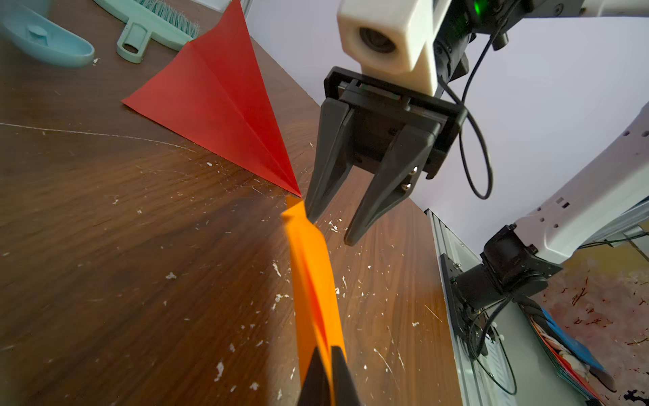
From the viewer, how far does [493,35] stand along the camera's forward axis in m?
0.172

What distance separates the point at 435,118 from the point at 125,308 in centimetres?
21.5

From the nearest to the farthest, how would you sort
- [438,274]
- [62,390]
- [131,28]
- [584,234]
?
1. [62,390]
2. [131,28]
3. [584,234]
4. [438,274]

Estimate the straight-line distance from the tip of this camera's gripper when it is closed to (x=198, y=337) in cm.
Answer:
9.2

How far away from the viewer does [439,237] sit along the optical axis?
1.871ft

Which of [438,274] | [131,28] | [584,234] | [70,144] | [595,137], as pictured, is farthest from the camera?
[595,137]

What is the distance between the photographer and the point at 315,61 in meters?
0.581

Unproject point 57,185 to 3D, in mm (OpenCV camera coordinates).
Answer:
(-165, -21, 140)

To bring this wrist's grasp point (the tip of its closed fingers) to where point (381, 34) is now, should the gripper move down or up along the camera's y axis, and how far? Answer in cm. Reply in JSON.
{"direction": "up", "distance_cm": 13.2}

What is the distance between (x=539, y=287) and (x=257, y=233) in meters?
0.420

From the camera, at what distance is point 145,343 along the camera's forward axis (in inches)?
4.86

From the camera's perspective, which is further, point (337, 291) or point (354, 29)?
point (337, 291)

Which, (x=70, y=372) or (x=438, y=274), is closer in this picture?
(x=70, y=372)

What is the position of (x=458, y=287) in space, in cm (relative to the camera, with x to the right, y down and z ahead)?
(24.3, 11.3, 41.5)

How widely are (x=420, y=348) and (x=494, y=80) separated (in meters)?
0.566

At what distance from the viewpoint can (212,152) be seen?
0.795ft

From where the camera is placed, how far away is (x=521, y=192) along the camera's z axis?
0.597 meters

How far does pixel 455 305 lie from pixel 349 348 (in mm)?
267

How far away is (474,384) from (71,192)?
1.462 feet

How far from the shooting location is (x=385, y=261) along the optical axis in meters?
0.337

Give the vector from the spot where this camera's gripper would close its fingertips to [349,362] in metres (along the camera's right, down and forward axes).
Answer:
(0.021, 0.064, 0.102)

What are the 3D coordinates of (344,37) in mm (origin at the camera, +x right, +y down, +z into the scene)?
(10, -88, 117)

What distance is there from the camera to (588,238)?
30.1 centimetres

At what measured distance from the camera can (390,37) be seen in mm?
103

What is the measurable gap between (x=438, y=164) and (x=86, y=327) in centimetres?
23.6

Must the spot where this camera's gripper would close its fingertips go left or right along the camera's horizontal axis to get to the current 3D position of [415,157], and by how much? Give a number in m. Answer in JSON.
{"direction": "right", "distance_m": 0.056}

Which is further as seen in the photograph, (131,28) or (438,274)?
(438,274)
